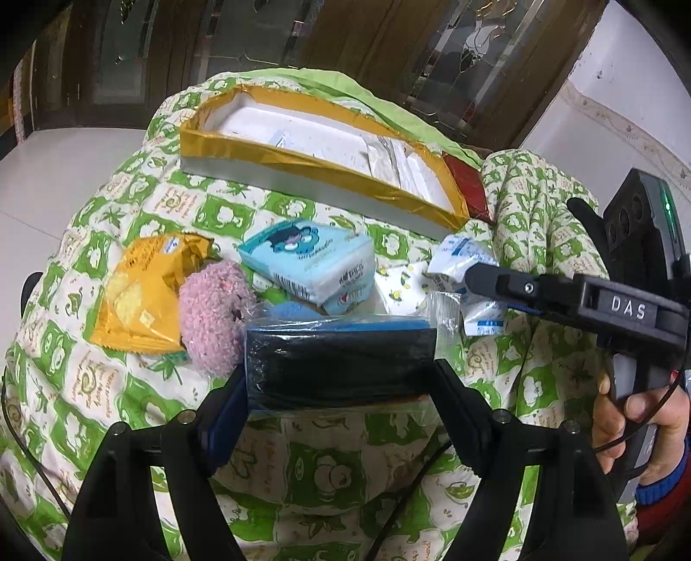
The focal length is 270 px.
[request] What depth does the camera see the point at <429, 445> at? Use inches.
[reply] 5.8 in.
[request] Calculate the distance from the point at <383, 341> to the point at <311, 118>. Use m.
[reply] 0.349 m.
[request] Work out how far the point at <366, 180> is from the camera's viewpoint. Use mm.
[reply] 208 mm.
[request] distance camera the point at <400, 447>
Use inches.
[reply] 5.6 in.
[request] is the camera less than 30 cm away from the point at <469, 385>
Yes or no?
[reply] Yes.
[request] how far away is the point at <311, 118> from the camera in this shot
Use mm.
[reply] 319 mm.
